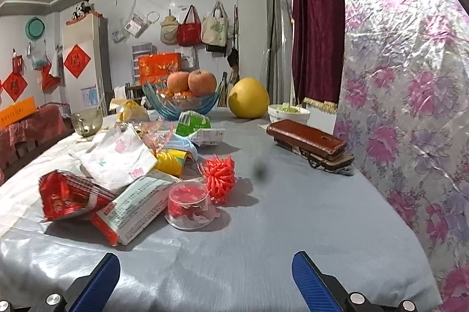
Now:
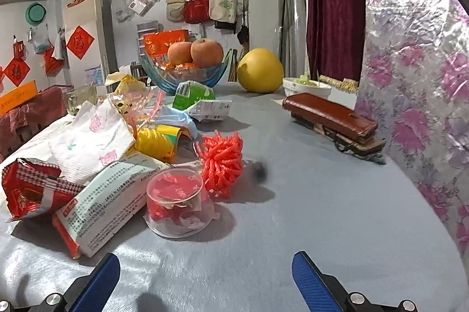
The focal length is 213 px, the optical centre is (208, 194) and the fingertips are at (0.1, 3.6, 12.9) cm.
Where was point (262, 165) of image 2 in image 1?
[249, 180]
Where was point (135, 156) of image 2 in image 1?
[156, 172]
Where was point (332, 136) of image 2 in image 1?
[307, 155]
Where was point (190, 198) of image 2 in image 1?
[200, 201]
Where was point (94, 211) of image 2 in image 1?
[130, 211]
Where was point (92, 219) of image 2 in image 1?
[129, 216]
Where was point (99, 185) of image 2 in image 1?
[133, 192]
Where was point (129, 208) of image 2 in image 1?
[154, 210]
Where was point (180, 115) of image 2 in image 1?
[184, 141]
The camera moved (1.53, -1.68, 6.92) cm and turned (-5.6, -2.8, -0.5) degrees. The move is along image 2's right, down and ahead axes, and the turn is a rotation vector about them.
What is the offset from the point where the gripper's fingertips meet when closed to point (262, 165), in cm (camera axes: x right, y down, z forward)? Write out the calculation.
Same point in image 1: (249, 180)
Lens distortion: small
Corrected for the turn = (249, 180) rotated by (5.6, 2.8, 0.5) degrees = (261, 159)
Disparity in y = 159 - 165 = -6 px, too small to triangulate
Depth by eye ~ 22.5 cm
Right of the camera ~ 5.9 cm
Down from the camera ~ -3.2 cm
Offset = (right, down, depth) - fingertips = (5.9, -3.2, 22.5) - (0.1, 3.6, 12.9) = (5.8, -6.8, 9.6) cm
Would the fingertips close on that exact spot? no
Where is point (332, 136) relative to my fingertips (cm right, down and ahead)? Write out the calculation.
Same point in image 1: (307, 155)
Lens distortion: too large to triangulate
Depth by eye ~ 26.6 cm
Right of the camera ~ 18.3 cm
Down from the camera ~ -8.6 cm
Offset = (right, down, depth) - fingertips = (18.3, -8.6, 26.6) - (0.1, 3.6, 12.9) = (18.2, -12.2, 13.7) cm
Would the fingertips close on that exact spot? no
